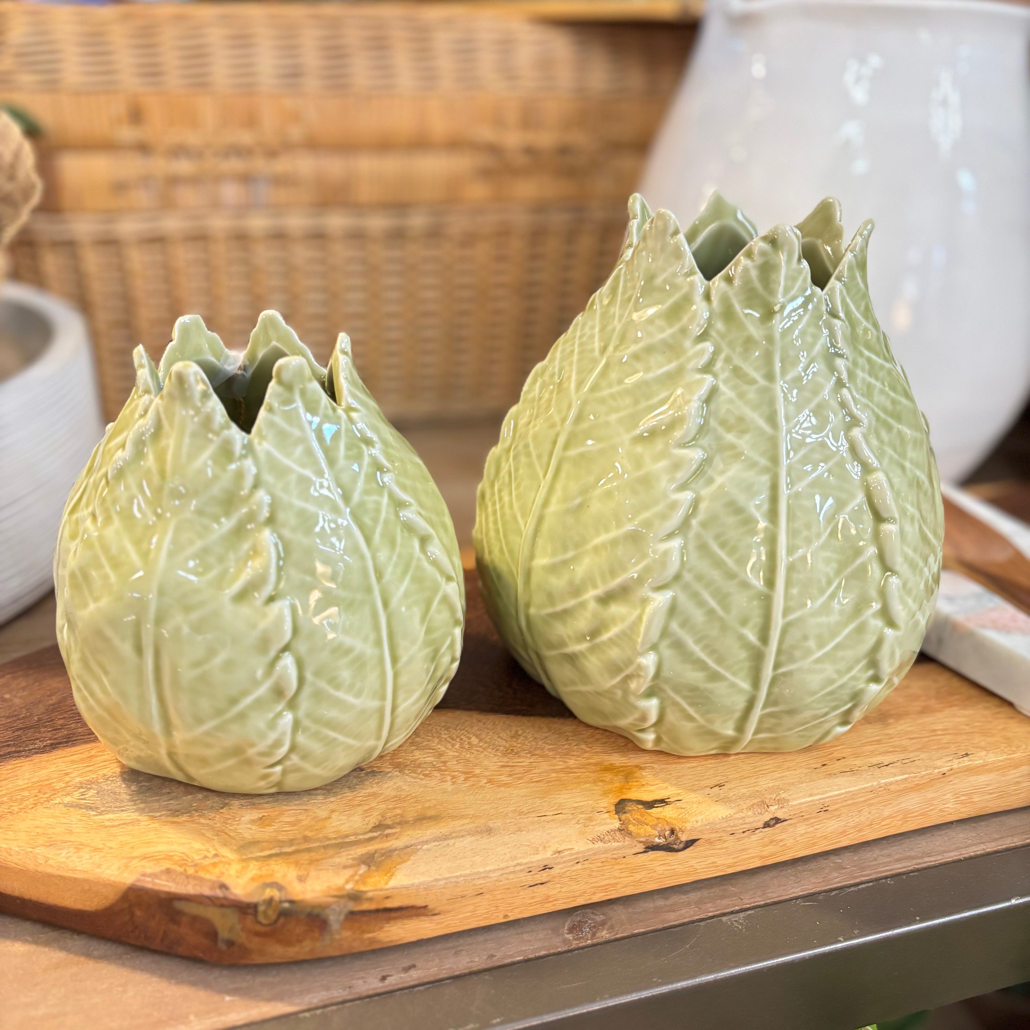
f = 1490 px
The estimated depth of the surface at (153, 421) from the camera is 49.3 cm.
The estimated depth of the surface at (733, 563) from the camera is 51.9 cm.
The estimated depth of the green ceramic leaf vase at pixel (718, 491) from the camera is 51.8 cm.
The estimated depth of the surface at (881, 476) from the camera is 52.5 cm.
